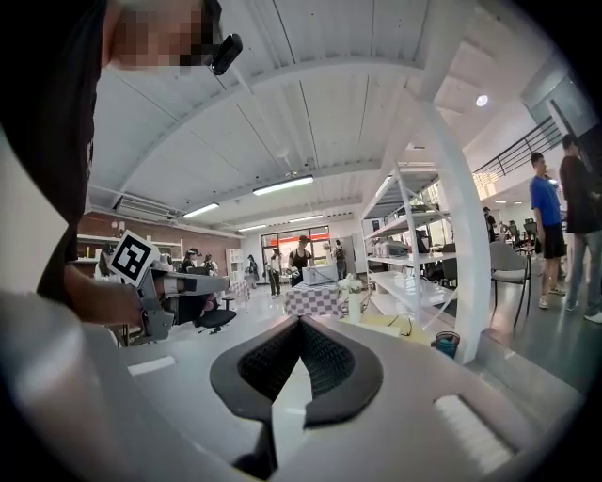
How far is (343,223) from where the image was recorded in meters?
4.93

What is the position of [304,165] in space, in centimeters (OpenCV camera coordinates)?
(6.7, -150.0, 248.7)

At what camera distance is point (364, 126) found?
1.59m

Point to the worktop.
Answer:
[389, 326]

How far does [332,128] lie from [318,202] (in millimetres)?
2831

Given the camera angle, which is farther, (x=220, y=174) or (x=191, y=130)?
(x=220, y=174)

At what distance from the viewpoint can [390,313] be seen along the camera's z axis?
184.2 centimetres

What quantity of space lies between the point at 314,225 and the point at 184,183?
389.2 centimetres

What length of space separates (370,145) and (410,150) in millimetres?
4316

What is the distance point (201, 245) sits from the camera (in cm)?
453.9

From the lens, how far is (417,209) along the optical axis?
5.26m

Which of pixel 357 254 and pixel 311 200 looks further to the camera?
pixel 357 254

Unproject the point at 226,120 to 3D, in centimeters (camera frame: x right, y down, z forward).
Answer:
(-91.1, -150.9, 129.3)

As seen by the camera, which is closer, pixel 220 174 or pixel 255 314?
pixel 220 174

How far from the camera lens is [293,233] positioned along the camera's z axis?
4.82 meters

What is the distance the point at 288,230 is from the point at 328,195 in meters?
1.82

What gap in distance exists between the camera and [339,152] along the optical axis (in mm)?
2172

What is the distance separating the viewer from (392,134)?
1.59m
